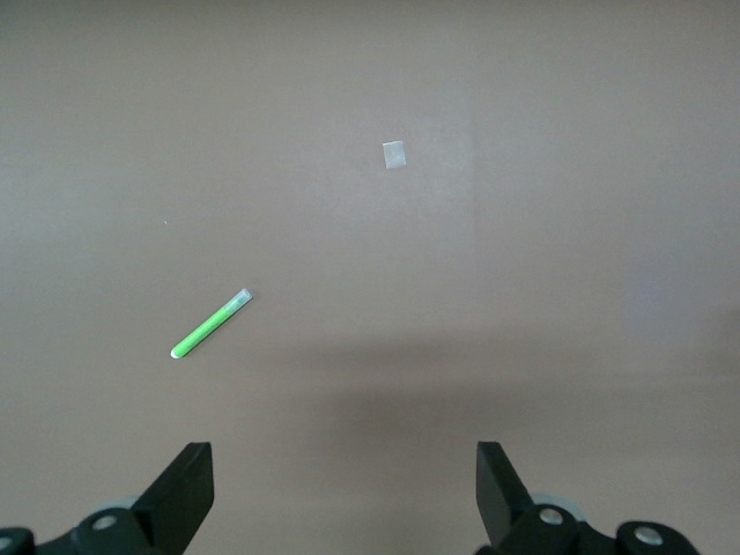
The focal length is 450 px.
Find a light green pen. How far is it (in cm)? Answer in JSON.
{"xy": [243, 297], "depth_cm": 56.7}
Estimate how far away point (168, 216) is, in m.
0.569
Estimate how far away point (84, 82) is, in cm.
56.2
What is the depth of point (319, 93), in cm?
53.5
